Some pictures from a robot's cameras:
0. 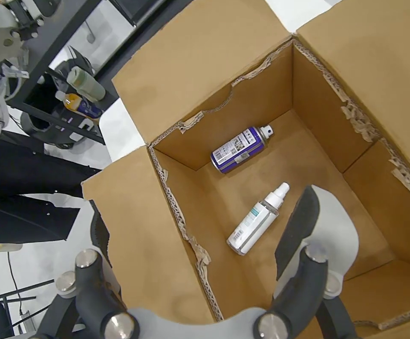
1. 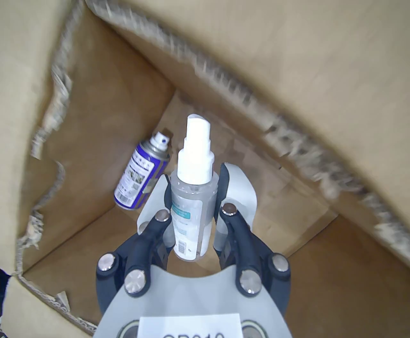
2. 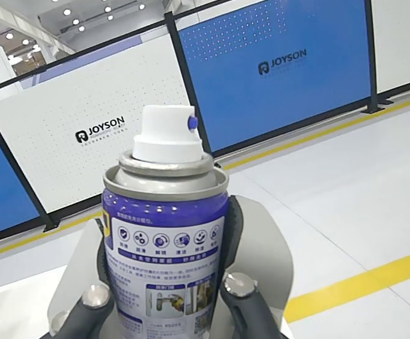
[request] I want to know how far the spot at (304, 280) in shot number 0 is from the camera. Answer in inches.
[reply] 2.6 inches
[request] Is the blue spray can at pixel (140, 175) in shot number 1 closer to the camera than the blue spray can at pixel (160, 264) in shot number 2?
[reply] No
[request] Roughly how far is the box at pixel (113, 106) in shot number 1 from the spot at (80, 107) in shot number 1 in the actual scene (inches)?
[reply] 1.1 inches
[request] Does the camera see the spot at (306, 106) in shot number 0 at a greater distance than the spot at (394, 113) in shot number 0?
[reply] Yes
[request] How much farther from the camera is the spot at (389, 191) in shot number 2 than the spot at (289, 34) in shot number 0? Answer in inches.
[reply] 50.3 inches
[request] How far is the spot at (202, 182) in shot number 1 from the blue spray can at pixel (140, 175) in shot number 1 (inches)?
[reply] 4.8 inches
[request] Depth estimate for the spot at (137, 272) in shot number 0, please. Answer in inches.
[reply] 9.6 inches
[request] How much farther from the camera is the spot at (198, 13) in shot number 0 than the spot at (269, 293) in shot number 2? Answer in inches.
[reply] 7.1 inches
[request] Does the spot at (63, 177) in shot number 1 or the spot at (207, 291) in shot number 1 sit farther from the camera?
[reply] The spot at (63, 177) in shot number 1
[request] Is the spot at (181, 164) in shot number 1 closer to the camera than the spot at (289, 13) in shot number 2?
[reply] Yes
